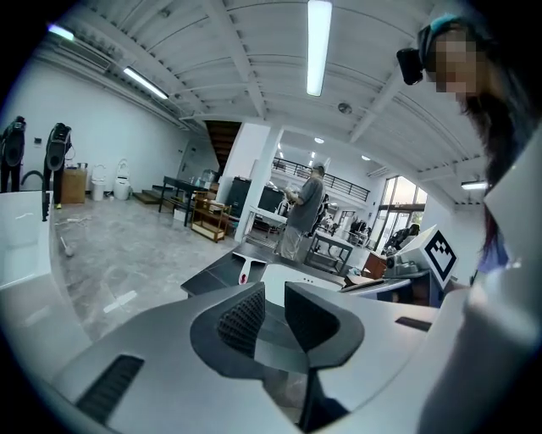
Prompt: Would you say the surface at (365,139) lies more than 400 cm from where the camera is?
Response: no

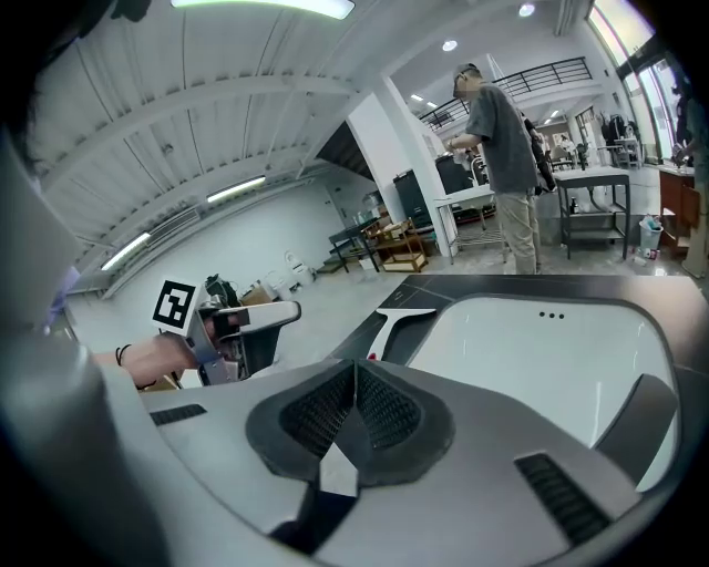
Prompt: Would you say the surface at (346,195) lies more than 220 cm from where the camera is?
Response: yes

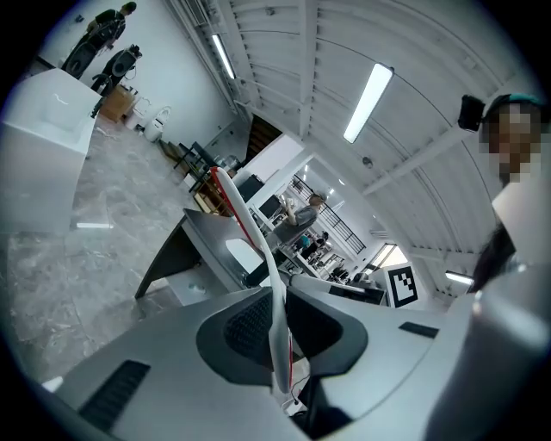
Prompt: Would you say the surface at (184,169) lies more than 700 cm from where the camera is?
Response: no

